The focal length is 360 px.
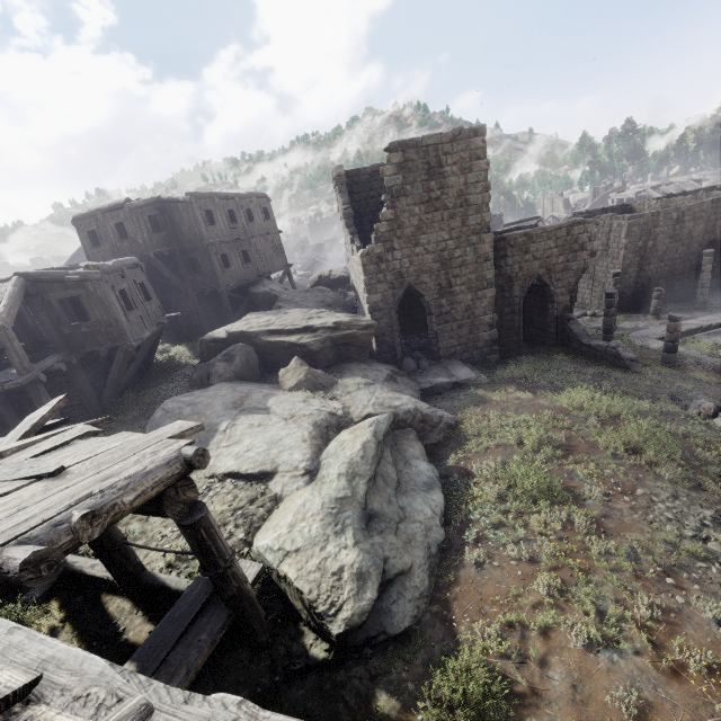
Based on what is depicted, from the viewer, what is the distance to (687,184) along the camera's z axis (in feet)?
204

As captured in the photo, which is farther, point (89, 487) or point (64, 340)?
point (64, 340)

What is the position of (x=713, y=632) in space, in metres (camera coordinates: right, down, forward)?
(5.18, 3.99, 5.29)

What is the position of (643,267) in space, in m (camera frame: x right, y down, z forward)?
(20.78, -6.82, 26.44)

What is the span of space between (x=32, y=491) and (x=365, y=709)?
5180mm

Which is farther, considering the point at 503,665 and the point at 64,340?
the point at 64,340

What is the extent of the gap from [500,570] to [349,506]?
3121 millimetres

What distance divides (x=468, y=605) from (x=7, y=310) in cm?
1511

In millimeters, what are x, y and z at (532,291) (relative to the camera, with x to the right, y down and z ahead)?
(10045, -4051, 21078)

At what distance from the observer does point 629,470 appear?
8.98 meters

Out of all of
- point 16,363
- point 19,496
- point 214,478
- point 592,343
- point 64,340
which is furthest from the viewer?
point 592,343

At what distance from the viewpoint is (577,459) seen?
9.78 m

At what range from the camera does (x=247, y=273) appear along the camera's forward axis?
1017 inches

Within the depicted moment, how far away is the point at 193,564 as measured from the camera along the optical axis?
670 centimetres

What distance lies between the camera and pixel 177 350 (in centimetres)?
2219

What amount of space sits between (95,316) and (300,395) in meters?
8.39

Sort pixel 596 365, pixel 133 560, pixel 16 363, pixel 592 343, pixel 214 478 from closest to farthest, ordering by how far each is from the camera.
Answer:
pixel 133 560
pixel 214 478
pixel 16 363
pixel 596 365
pixel 592 343

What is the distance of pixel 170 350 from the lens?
2256cm

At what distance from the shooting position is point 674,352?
16750 millimetres

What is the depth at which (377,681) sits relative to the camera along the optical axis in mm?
5445

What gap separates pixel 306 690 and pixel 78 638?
369 centimetres

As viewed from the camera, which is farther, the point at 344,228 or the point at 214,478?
the point at 344,228

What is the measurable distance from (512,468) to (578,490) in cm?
148
